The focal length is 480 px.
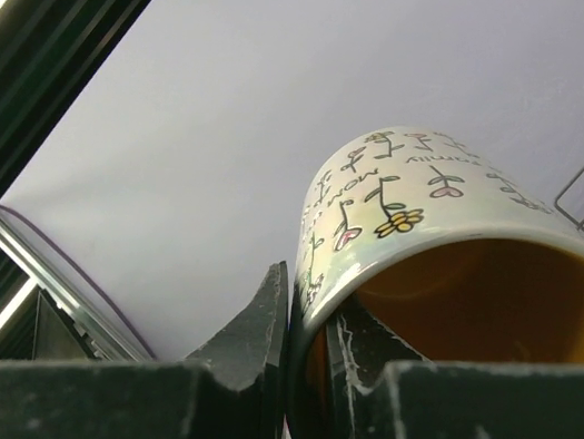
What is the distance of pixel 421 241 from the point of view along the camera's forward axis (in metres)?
0.097

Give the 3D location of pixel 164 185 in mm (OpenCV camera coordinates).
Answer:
(-217, -58, 830)

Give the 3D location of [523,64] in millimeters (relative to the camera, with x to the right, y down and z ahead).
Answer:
(359, -241, 727)

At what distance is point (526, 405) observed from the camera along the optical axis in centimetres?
3.2

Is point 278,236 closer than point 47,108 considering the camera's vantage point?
Yes

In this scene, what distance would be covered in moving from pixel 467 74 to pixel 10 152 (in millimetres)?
2317

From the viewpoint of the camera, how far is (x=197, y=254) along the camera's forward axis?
827 mm

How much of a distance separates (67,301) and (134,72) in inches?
15.80

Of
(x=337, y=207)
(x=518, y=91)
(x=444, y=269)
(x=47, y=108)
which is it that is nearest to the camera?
(x=337, y=207)

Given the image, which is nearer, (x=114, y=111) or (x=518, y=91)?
(x=518, y=91)

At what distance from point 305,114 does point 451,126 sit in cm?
23.4

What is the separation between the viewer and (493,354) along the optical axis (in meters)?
0.154

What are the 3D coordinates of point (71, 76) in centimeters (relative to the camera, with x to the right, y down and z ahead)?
(-103.8, -67.5, 231.2)

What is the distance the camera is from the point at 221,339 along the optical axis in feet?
0.292

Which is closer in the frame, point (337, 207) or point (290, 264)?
point (337, 207)

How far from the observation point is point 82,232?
858 millimetres

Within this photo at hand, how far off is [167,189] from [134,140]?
0.335 feet

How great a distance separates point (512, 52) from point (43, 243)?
0.841 m

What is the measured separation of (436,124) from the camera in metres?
0.753

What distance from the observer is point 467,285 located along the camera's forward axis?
174 millimetres

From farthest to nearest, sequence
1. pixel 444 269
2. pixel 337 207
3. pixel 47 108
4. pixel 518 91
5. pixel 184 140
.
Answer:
1. pixel 47 108
2. pixel 184 140
3. pixel 518 91
4. pixel 444 269
5. pixel 337 207

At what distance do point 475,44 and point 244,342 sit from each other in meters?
0.775

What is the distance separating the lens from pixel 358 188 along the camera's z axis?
137mm
